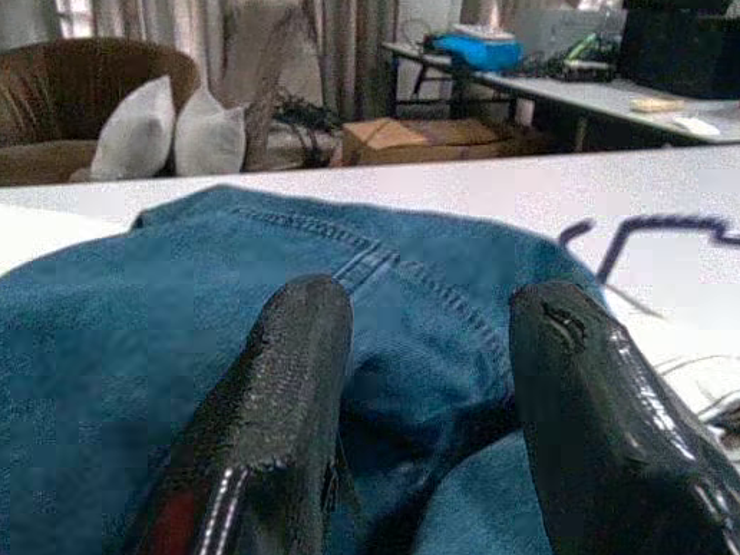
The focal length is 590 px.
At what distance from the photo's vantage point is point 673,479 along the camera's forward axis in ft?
0.19

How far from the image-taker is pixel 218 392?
6.7 cm

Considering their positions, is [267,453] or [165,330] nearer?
[267,453]

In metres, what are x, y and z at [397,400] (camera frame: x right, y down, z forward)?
(0.007, 0.032, 0.149)

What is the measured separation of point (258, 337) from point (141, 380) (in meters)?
0.06

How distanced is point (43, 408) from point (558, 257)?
171mm

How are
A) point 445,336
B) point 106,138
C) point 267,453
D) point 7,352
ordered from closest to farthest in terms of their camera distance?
1. point 267,453
2. point 7,352
3. point 445,336
4. point 106,138

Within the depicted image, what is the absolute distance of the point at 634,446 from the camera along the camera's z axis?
6.0cm

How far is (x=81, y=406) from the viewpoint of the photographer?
0.402ft

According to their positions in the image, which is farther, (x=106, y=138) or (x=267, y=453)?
(x=106, y=138)

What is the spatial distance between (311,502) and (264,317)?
26mm

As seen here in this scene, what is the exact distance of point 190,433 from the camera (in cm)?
6.3

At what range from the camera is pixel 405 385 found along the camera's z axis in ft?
0.49

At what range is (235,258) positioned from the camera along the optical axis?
0.647 ft

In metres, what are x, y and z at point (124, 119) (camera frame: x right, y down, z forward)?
(-0.536, -0.343, 1.265)

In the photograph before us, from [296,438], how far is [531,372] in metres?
0.04

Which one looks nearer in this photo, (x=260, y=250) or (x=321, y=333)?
(x=321, y=333)

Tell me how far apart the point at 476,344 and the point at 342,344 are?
10.2 cm

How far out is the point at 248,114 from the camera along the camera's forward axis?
4.318 ft

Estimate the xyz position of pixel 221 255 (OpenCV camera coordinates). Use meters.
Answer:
(-0.050, -0.007, 0.197)

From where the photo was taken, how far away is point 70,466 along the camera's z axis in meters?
0.12

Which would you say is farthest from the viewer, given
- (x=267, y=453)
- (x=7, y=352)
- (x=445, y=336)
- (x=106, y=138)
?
(x=106, y=138)

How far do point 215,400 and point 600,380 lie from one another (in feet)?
0.14
